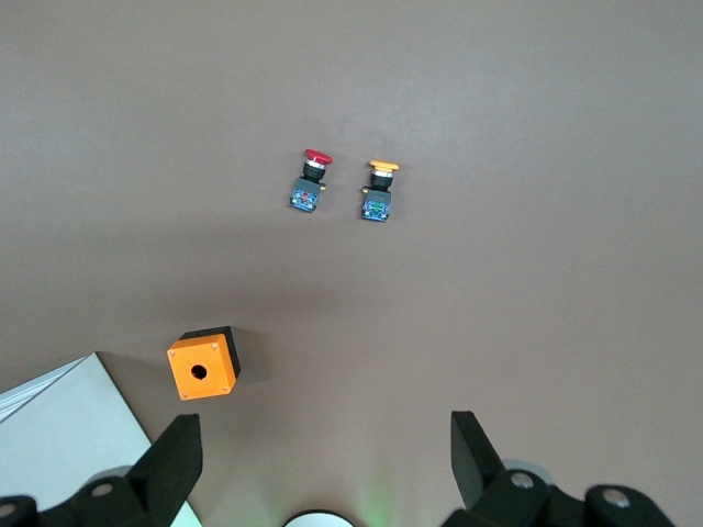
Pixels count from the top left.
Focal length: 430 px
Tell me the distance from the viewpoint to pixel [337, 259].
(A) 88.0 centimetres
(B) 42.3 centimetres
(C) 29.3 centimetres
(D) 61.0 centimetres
D
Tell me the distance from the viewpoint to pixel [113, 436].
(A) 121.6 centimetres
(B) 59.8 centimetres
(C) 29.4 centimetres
B
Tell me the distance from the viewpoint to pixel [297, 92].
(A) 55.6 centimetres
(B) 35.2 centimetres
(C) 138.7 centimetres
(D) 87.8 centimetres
A
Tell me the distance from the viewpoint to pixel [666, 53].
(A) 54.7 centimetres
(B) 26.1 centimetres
A
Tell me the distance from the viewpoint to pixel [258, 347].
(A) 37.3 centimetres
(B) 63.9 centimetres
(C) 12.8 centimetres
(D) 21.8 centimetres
B
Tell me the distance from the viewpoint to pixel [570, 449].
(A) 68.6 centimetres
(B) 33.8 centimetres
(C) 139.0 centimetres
A
